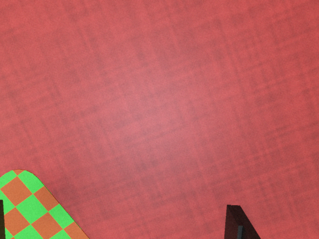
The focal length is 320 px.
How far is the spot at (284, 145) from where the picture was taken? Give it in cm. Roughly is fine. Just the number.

13

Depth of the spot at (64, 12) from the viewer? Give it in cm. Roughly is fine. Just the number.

12

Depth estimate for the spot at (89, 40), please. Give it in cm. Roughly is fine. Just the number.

13

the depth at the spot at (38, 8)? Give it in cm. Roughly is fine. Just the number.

12

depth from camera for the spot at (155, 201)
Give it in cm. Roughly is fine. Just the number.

14

